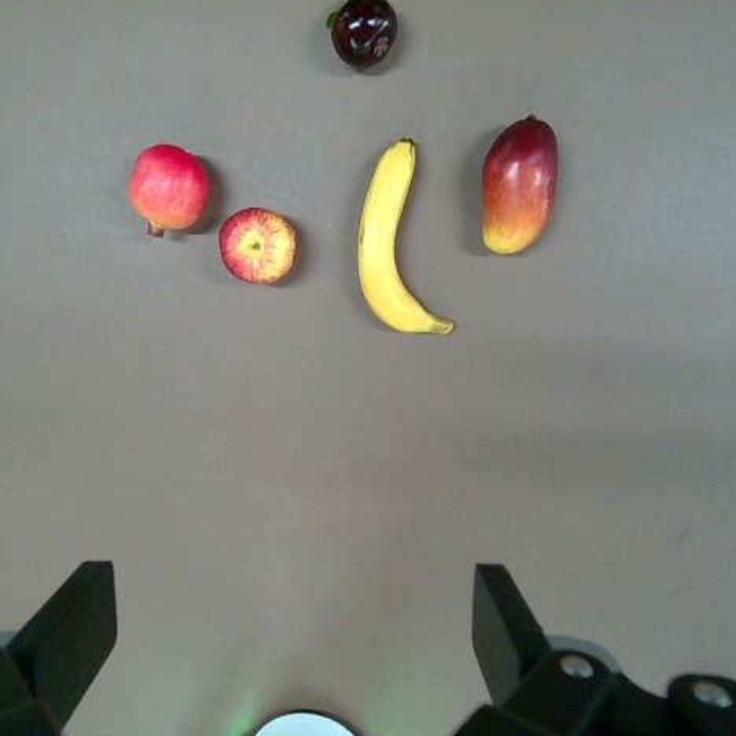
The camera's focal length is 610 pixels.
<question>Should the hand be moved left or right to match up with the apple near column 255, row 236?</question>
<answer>Relative to the end effector, the apple near column 255, row 236 falls on the left.</answer>
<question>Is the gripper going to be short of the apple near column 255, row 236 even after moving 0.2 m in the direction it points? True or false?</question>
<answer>true</answer>
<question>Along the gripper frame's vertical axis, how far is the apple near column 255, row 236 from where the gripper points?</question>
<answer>The up/down move of the end effector in its own frame that lines it up with the apple near column 255, row 236 is 0.146 m up.</answer>
